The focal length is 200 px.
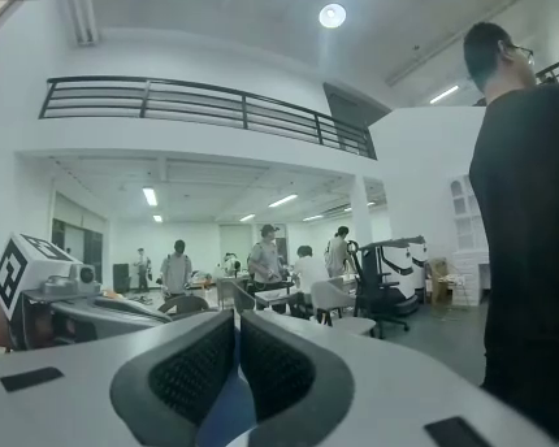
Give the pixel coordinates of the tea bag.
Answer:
[222,430]

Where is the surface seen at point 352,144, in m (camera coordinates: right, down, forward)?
(1.881, -1.916, 4.709)

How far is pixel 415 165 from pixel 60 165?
6.95 meters

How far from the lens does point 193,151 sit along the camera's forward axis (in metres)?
2.32

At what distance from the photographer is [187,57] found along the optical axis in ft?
8.86

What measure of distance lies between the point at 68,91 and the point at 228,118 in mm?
2716

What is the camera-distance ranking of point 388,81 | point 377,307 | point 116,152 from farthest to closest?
point 388,81
point 377,307
point 116,152

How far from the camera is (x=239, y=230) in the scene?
719.7 cm

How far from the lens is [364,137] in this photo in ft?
15.87

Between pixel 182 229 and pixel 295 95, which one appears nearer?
pixel 295 95

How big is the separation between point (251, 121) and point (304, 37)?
9.830 feet

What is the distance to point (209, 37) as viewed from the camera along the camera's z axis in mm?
2848

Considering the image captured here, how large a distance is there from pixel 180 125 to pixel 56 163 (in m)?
2.53

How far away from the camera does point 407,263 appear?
9.708 feet

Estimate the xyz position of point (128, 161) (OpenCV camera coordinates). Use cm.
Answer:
(-249.4, -104.1, 256.1)

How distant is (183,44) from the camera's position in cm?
268.9

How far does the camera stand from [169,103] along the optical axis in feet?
7.90

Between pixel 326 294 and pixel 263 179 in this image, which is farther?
pixel 263 179
